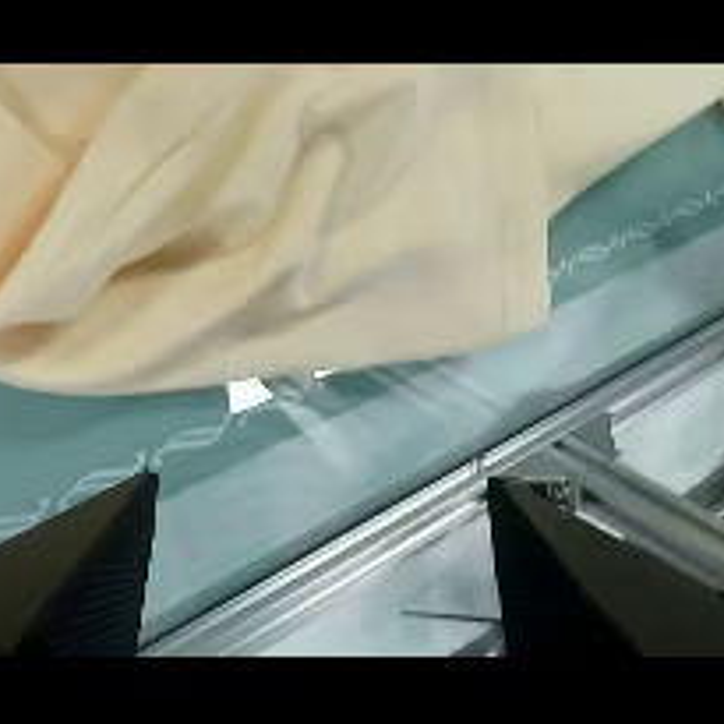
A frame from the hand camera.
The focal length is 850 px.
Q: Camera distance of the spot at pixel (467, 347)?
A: Roughly 366 millimeters
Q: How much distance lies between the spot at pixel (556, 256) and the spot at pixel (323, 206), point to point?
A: Roughly 136 millimeters
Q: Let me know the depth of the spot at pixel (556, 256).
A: Roughly 392 millimeters
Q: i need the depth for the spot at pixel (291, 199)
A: Roughly 295 millimeters
